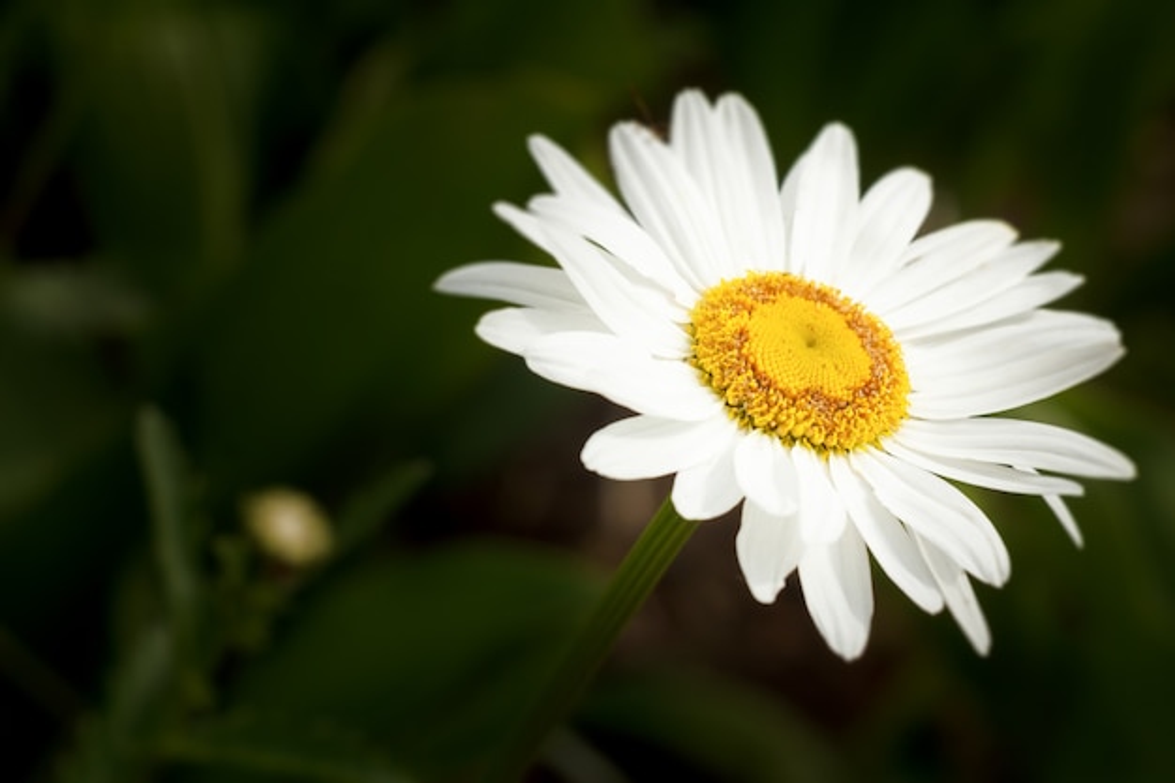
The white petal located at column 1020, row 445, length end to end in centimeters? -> 2.5 centimetres.
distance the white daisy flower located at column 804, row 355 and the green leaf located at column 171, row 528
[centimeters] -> 7.9 centimetres.
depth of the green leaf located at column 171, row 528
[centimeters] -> 22.5 centimetres.
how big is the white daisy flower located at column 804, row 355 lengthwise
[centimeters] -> 7.1 centimetres.
